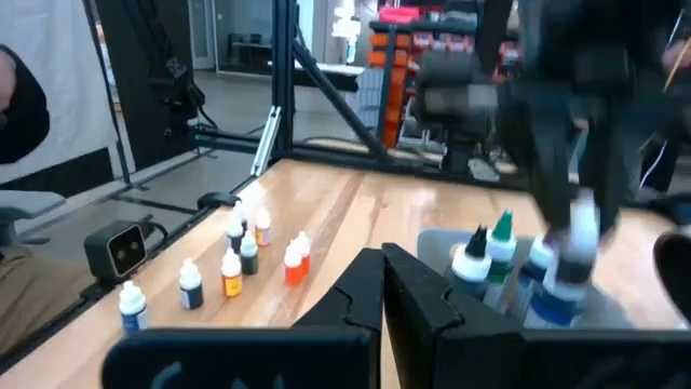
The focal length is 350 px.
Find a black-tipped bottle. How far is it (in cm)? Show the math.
Location: (469, 269)
Edges: (456, 251), (489, 266)
Size in the image = sqrt((489 - 456)**2 + (266 - 251)**2) = 36 px
Physical size ~ 2.7 cm
Depth = focal length * physical size / size in the image = 350 * 2.7 / 36 = 26.3 cm
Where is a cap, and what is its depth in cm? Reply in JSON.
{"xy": [476, 246], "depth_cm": 26.4}
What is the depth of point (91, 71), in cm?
208.3
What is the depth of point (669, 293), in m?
0.326
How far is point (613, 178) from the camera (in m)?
0.173
